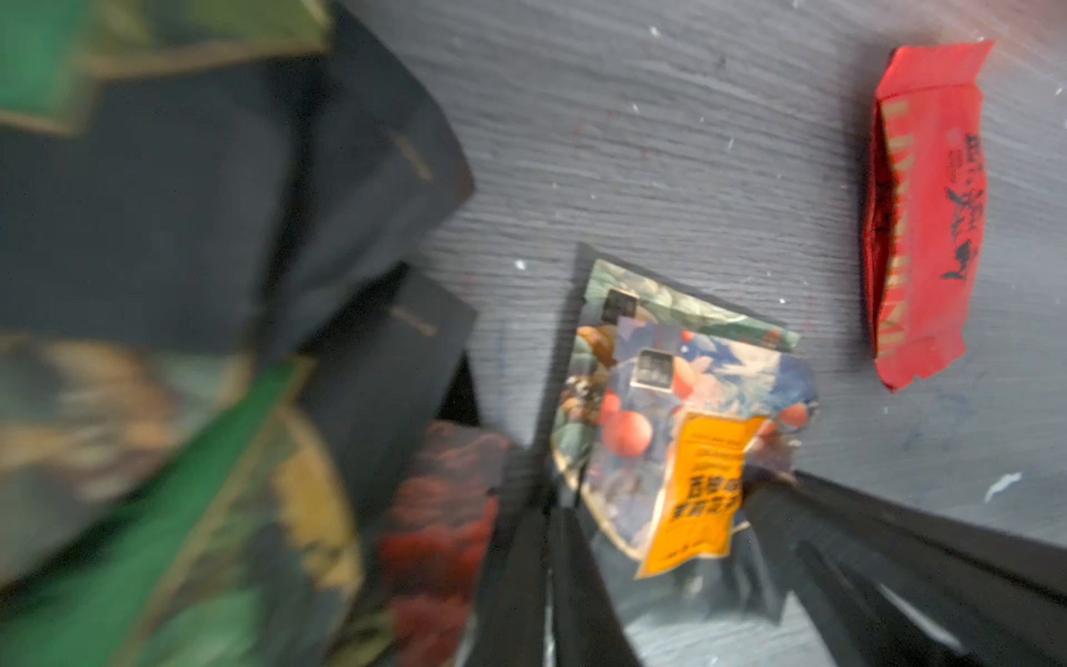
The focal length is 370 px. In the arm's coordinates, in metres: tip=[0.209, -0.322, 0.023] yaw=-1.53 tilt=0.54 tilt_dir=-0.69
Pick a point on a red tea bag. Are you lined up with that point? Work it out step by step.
Red tea bag: pixel (924, 225)
Going straight down, the gripper lands at: (531, 520)
Offset right in the image ≈ 0.137 m
Offset up in the image ≈ 0.078 m
Image right, in the arm's axes = (cos(yaw), sin(yaw)) = (cos(-1.53), sin(-1.53)) = (0.041, -0.999)
Image up, in the arm's axes = (-sin(yaw), cos(yaw)) = (0.999, 0.041)
Move = offset right × image right + offset up × image up = 0.137 × (0.041, -0.999) + 0.078 × (0.999, 0.041) = (0.084, -0.134) m
Target = tip + move = (0.209, -0.322) + (0.084, -0.134) = (0.293, -0.456) m
Length of the move = √(0.084² + (-0.134)²) = 0.158 m
Lined up (within 0.02 m)? 0.158 ≥ 0.02, so no
